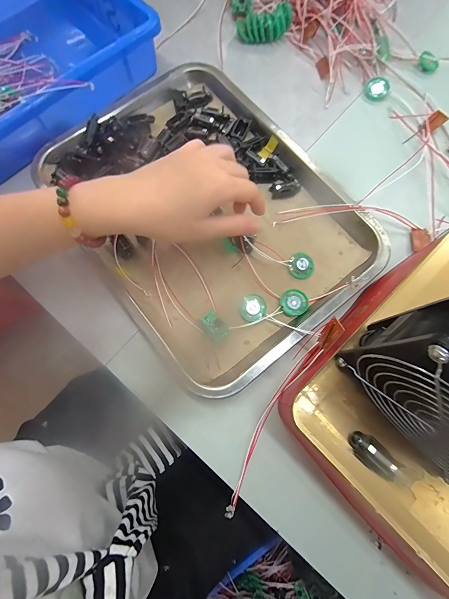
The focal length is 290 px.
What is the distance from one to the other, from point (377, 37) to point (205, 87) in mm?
237

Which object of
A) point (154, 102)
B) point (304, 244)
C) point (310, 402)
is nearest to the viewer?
point (310, 402)

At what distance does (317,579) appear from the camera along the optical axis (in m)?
0.479

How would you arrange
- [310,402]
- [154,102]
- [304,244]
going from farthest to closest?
[154,102], [304,244], [310,402]

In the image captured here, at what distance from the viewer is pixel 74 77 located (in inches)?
12.48

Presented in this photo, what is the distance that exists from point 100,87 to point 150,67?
3.12 inches

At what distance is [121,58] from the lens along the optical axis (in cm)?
33.9

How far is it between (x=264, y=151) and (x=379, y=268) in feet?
0.637

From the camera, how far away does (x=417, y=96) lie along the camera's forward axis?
37.6cm

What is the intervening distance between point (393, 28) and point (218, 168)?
1.321ft

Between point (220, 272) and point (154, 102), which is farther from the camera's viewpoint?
point (154, 102)

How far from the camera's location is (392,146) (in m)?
0.365

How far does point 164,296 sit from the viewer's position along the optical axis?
0.311 metres

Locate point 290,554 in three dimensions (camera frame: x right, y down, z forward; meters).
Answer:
(0.113, 0.436, 0.498)

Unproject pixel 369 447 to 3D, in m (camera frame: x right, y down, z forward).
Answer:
(0.103, 0.105, 0.208)

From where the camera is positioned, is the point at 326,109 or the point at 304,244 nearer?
the point at 304,244

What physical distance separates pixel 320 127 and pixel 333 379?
31.8 cm

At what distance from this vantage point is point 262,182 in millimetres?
341

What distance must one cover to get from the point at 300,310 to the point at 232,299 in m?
0.071

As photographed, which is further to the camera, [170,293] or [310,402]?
[170,293]

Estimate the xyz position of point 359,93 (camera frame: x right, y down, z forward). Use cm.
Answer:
(17.9, -27.2, 38.5)

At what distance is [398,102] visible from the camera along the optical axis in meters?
0.376

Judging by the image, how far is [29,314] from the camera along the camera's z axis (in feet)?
3.260
